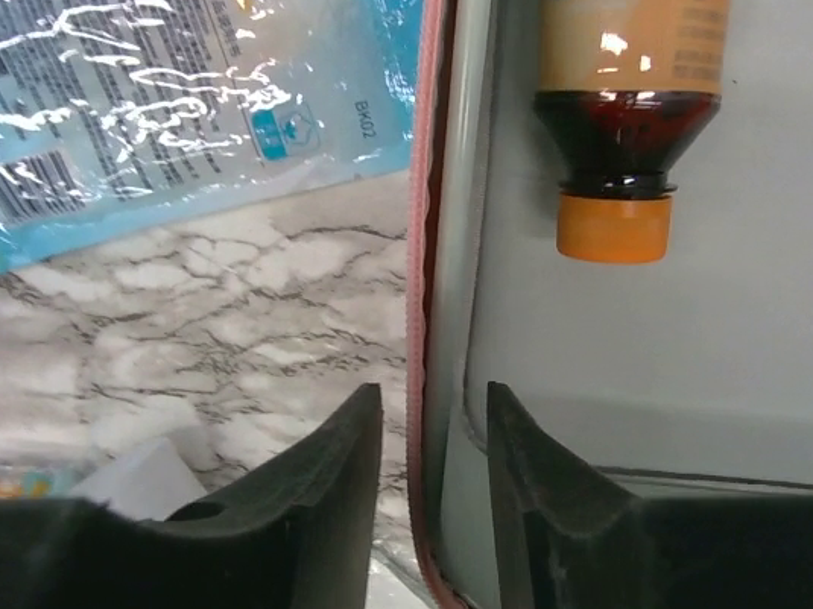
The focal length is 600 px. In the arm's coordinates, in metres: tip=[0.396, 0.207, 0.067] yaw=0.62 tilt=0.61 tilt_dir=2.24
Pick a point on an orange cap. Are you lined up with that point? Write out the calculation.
Orange cap: at (614, 231)
Where the gripper would land if lowered straight down: (435, 396)
Error right in the image ~ 0.043 m
Error up in the image ~ 0.039 m
Image right, in the arm's axes = (cos(yaw), sin(yaw)) = (cos(0.62), sin(0.62)) = (0.814, 0.581)
Image up, in the arm's axes = (-sin(yaw), cos(yaw)) = (-0.581, 0.814)
Move = error right * image right + error up * image up = 0.043 * (0.814, 0.581) + 0.039 * (-0.581, 0.814) = (0.012, 0.057) m
Target = tip + move = (0.396, 0.207) + (0.012, 0.057) = (0.408, 0.264) m
Length of the move = sqrt(0.012**2 + 0.057**2) = 0.058 m
Lined up (within 0.02 m)? 0.058 >= 0.02, so no
